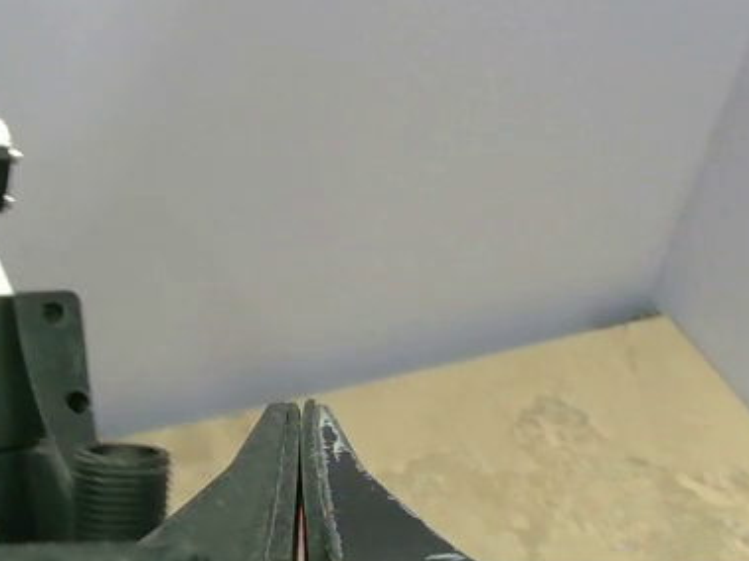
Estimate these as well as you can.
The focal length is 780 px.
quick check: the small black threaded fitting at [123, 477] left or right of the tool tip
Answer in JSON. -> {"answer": "left"}
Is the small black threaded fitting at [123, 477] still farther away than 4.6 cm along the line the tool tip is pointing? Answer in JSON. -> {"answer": false}
